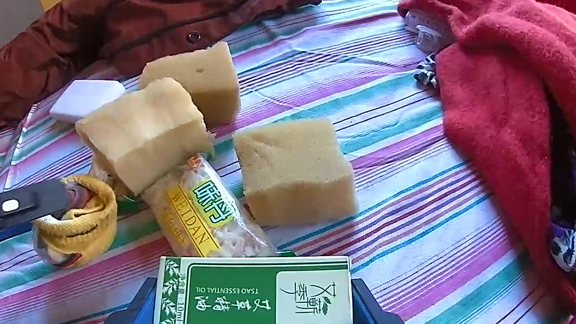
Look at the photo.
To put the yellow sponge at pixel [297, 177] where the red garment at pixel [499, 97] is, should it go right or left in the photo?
Right
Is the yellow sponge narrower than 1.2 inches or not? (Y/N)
N
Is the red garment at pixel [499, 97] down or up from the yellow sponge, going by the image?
Up
